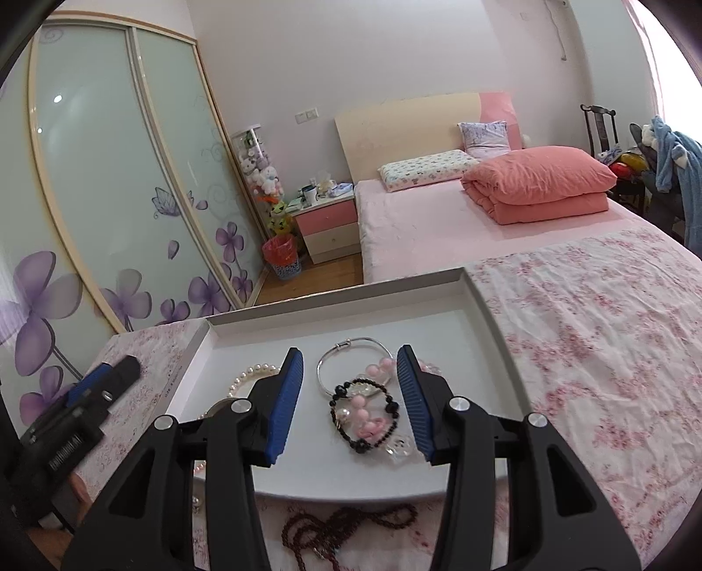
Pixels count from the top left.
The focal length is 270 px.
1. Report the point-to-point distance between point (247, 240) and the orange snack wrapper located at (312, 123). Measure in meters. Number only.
no orange snack wrapper visible
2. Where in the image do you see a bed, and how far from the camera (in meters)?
(439, 220), 1.15 meters
